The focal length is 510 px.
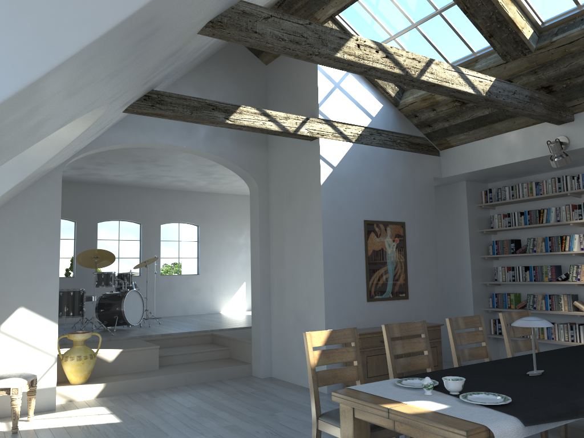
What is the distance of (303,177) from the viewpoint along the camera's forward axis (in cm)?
656

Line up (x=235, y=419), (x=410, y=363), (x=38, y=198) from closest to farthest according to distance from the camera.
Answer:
(x=410, y=363)
(x=235, y=419)
(x=38, y=198)

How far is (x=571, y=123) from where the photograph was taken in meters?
5.88

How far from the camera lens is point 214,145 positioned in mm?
6894

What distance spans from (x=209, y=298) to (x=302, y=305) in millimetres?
6111

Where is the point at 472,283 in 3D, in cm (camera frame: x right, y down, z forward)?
(271, 97, 758)

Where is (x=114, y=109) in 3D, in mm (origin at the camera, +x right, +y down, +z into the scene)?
(-1541, -950, 4400)

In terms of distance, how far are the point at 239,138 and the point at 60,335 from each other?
4.40m

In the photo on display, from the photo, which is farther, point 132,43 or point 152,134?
point 152,134

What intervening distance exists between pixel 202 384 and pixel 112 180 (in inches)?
222

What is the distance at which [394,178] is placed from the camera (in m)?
6.92

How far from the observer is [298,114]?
6.71 meters

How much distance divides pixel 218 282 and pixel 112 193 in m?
3.24

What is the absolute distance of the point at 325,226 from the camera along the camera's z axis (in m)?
6.19

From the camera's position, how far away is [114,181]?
35.3 ft

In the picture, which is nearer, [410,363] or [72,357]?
[410,363]

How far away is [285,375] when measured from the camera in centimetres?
673

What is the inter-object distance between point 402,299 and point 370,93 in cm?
280

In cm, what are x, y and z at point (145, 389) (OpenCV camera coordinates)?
(-183, 213, 632)

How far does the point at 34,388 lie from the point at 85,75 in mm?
4112

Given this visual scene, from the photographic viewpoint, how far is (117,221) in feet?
36.9

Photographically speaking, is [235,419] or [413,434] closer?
[413,434]

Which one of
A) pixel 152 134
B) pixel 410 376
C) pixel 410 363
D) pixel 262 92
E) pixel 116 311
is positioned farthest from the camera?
pixel 116 311
